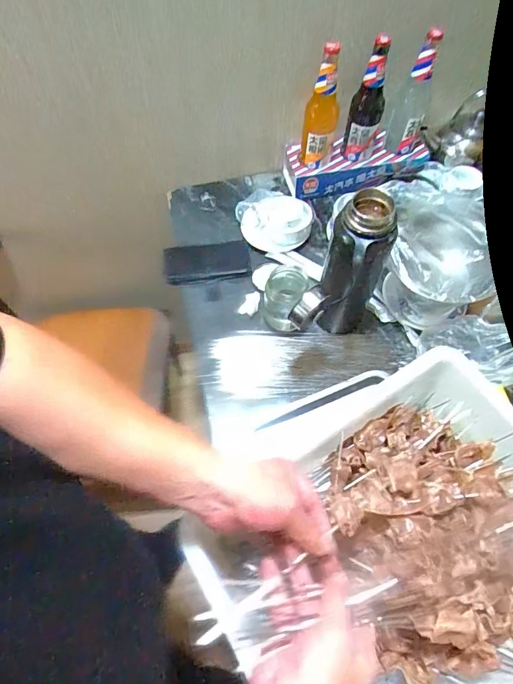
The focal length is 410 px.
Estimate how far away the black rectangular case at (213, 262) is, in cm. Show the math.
Endpoints: (164, 268), (250, 258)
Actual size ≈ 17.0 cm
Apparent size = √((250 − 164)² + (268 − 258)²) = 87 px
Distance from the camera = focal length × actual size / apparent size = 410 × 17.0 / 87 = 80.1 cm
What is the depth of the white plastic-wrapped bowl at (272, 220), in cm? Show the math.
Endpoints: (240, 222), (313, 222)
Actual size ≈ 14.2 cm
Apparent size = 313 − 240 = 73 px
Distance from the camera = focal length × actual size / apparent size = 410 × 14.2 / 73 = 79.8 cm
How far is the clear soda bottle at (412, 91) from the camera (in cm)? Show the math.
Endpoints: (431, 27), (400, 154)
Actual size ≈ 23.9 cm
Apparent size = √((431 − 400)² + (154 − 27)²) = 131 px
Distance from the camera = focal length × actual size / apparent size = 410 × 23.9 / 131 = 74.8 cm
